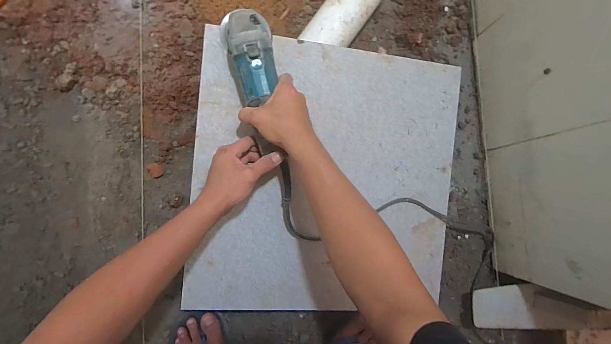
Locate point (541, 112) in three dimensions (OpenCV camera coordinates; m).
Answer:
(0.386, -0.097, 0.499)

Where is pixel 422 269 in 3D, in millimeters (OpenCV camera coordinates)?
(235, 194, 610)

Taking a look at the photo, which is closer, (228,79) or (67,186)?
(228,79)

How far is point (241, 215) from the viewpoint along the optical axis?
21.52 inches

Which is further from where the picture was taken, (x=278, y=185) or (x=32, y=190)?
(x=32, y=190)

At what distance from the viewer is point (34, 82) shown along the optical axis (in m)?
0.64

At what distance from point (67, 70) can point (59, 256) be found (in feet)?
1.24

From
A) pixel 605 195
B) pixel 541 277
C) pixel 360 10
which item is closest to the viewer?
pixel 605 195

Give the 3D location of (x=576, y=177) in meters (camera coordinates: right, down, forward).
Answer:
(0.391, 0.008, 0.439)

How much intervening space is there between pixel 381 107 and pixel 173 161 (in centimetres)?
43.6

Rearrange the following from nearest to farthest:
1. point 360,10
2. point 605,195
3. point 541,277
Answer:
1. point 605,195
2. point 541,277
3. point 360,10

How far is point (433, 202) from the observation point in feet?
2.01

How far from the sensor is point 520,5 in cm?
53.2

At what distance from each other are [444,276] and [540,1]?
1.691 ft

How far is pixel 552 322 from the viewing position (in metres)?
0.56

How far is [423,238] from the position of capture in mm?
609

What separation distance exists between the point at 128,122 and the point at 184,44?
0.668 ft

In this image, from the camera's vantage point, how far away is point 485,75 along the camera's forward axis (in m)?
0.64

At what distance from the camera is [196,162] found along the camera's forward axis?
0.53m

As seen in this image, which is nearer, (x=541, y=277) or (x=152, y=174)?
(x=541, y=277)

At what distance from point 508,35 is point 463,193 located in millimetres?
312

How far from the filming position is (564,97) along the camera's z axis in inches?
17.96

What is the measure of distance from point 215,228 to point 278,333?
0.26 meters
